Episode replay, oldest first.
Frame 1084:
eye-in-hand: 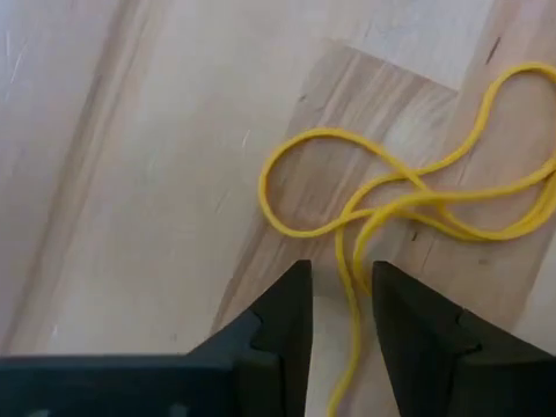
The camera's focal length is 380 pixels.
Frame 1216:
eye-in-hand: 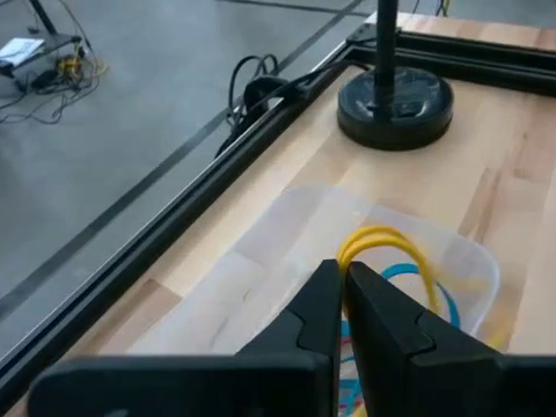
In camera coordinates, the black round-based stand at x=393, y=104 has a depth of 0.39 m.
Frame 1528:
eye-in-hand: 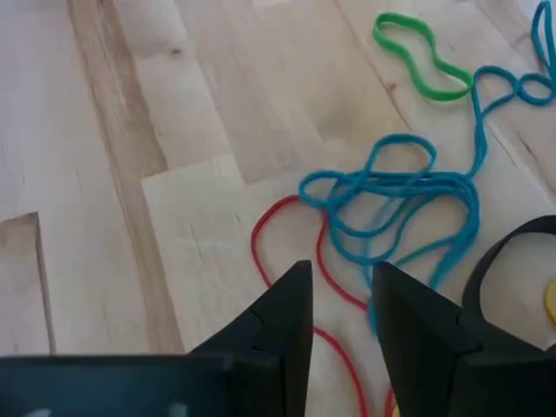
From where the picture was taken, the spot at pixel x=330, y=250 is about 0.16 m away.
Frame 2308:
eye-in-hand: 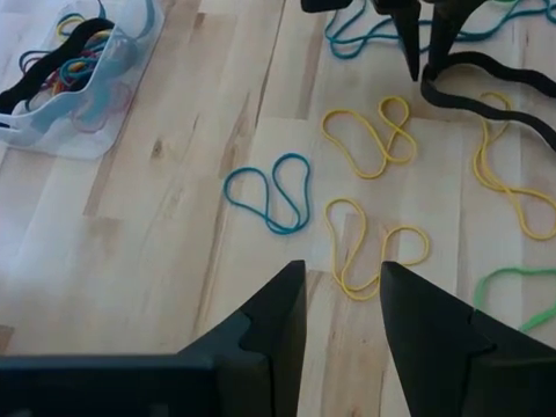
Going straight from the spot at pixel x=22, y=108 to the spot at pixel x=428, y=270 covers 0.39 m.
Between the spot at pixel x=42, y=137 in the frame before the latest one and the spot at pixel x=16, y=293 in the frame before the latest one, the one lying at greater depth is the spot at pixel x=42, y=137 in the frame before the latest one.
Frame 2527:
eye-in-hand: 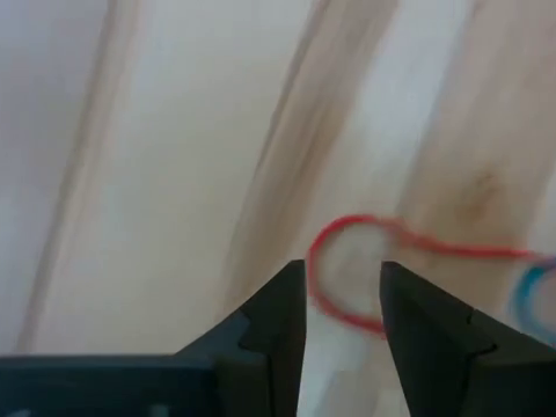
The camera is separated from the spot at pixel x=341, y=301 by 0.12 m.
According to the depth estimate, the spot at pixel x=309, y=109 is 0.11 m from the camera.
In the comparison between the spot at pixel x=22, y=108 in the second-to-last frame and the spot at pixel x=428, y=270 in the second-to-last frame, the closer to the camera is the spot at pixel x=428, y=270 in the second-to-last frame.
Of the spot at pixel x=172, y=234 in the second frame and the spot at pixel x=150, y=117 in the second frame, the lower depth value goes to the spot at pixel x=172, y=234 in the second frame.
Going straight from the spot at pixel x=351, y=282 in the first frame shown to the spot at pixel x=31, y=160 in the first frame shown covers 0.10 m.
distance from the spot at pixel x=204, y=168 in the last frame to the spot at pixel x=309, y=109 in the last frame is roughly 0.04 m
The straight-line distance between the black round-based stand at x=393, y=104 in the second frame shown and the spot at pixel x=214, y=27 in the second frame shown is 2.94 m.
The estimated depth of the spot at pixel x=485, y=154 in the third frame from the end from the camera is 0.18 m.
